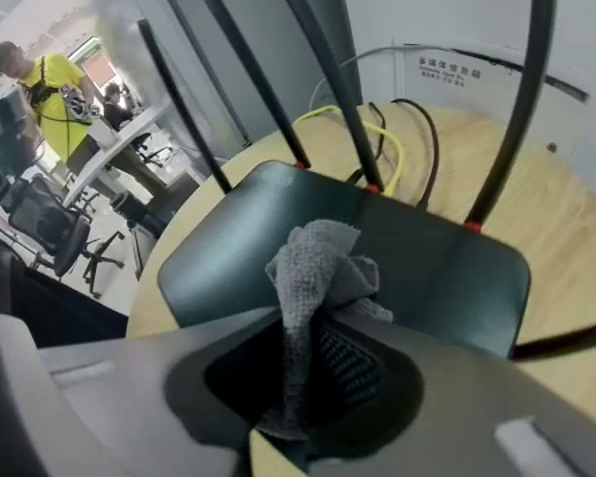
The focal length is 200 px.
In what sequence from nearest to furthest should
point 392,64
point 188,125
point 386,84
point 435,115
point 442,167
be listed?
point 188,125
point 442,167
point 435,115
point 392,64
point 386,84

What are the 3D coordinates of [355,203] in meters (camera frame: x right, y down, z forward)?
(0.042, -0.025, 0.143)

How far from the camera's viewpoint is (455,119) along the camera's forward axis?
0.693ft

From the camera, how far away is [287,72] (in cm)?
36.1

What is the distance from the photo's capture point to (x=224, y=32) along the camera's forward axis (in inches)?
3.94

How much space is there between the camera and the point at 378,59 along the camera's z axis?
27.6cm

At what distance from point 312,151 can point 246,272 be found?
0.197 meters

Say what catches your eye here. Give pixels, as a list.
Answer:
- bunched cloth [319, 263]

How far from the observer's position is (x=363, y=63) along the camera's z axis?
306 millimetres

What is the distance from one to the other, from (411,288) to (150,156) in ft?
9.416

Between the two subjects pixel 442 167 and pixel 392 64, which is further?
pixel 392 64

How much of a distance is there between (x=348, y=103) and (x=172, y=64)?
298mm

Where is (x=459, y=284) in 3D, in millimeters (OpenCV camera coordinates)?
(90, 28, 96)

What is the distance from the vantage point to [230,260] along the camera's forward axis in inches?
6.00

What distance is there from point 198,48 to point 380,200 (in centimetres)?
35.1

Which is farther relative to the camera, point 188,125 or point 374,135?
point 374,135

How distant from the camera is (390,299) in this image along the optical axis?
0.106 metres

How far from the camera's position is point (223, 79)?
272 millimetres
